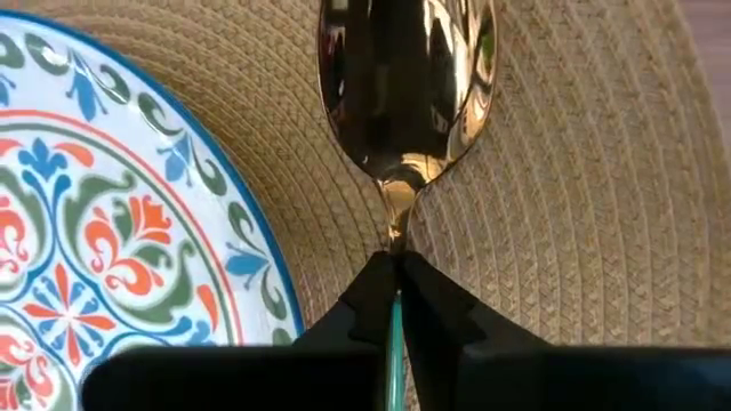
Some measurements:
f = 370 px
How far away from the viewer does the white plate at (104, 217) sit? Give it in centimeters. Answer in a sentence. The white plate at (104, 217) sits 12.7 centimeters from the camera.
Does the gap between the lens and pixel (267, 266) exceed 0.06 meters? yep
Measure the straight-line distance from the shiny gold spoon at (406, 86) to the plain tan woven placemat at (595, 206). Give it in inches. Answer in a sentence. The direct distance between the shiny gold spoon at (406, 86) and the plain tan woven placemat at (595, 206) works out to 2.2 inches.
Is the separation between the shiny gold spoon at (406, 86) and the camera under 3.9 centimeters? nope
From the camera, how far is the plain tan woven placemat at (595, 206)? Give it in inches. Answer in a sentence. The camera is separated from the plain tan woven placemat at (595, 206) by 3.6 inches.
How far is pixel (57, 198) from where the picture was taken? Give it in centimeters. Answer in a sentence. From the viewpoint of this photo, pixel (57, 198) is 13.1 centimeters away.
